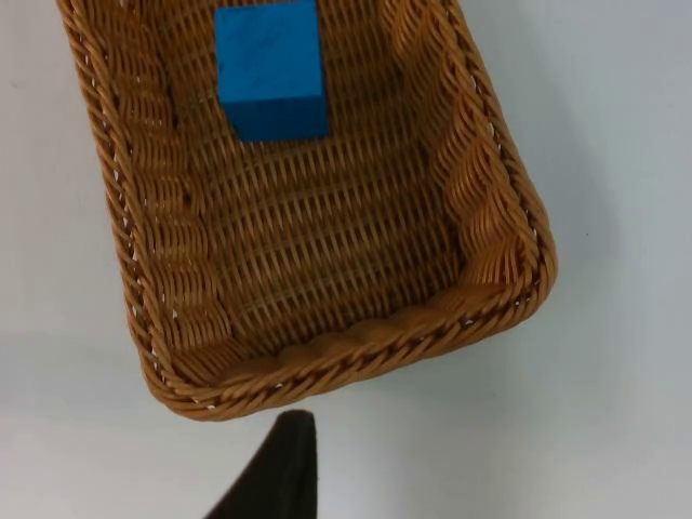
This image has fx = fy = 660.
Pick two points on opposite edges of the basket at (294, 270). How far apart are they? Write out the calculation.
Physical size ≈ 19.0 cm
Opposite edges: (112, 216), (507, 129)
Size in pixels = √((507 − 112)² + (216 − 129)²) = 404 px
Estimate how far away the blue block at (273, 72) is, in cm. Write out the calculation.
Physical size ≈ 4.9 cm
Opposite edges: (219, 78), (321, 67)
Size in pixels = √((321 − 219)² + (78 − 67)²) = 103 px
Depth = focal length × physical size / size in pixels = 660 × 4.9 / 103 = 31.4 cm
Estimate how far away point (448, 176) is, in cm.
34.6
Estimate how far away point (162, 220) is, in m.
0.330
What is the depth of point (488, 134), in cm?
30.9
